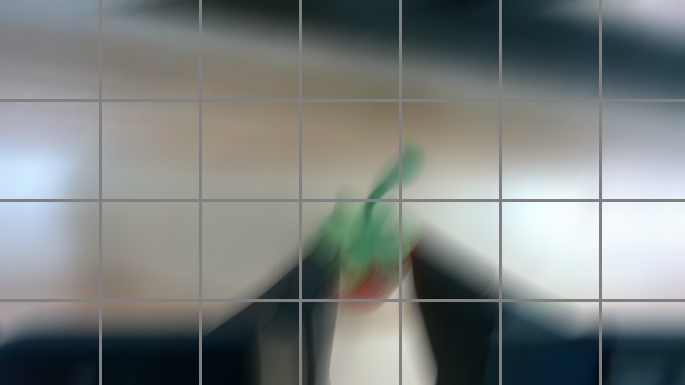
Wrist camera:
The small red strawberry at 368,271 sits 0.8 cm from the gripper's fingertips.
